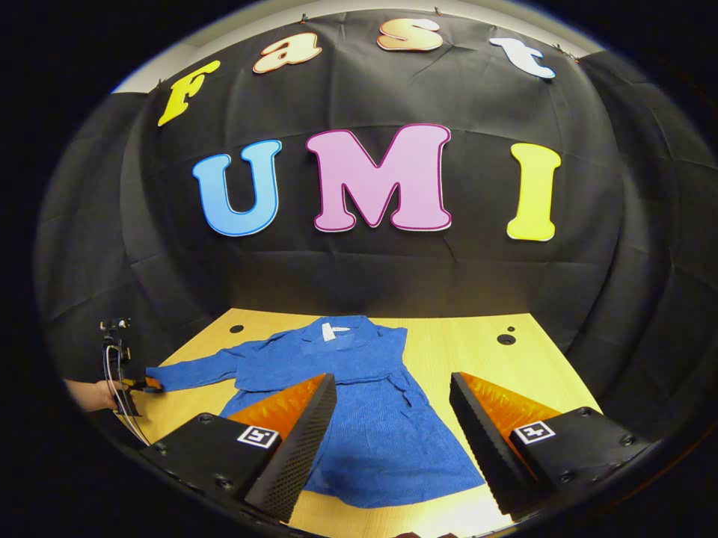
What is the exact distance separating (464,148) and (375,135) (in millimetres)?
221

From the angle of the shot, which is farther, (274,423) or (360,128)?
(360,128)

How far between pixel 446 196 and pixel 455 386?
54.1cm

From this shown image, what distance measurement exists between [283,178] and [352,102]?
299 mm

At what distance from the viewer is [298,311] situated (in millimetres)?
812

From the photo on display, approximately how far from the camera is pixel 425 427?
322 mm

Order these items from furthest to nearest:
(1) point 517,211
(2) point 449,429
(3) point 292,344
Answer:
1. (3) point 292,344
2. (1) point 517,211
3. (2) point 449,429

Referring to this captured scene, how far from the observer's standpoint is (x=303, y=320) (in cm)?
77.3

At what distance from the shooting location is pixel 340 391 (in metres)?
0.438

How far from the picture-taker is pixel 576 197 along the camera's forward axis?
1.490ft

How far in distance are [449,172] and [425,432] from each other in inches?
25.17

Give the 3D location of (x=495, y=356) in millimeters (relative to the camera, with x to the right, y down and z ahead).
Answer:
(341, 254, 497)

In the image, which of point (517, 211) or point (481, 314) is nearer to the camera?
point (517, 211)

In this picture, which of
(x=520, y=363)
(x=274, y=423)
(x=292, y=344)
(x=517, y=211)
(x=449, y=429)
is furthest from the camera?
(x=292, y=344)

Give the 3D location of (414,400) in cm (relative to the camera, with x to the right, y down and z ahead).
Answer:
(10.1, 29.0, 38.8)

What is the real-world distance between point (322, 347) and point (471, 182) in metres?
0.620

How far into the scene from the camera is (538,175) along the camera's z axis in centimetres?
46.1

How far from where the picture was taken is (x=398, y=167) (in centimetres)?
53.4

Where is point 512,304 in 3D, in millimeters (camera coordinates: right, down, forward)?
(502, 132, 661)

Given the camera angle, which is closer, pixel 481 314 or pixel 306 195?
pixel 306 195

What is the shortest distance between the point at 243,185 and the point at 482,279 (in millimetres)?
779

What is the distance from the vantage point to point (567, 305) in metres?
0.597

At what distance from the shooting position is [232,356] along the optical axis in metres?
0.576
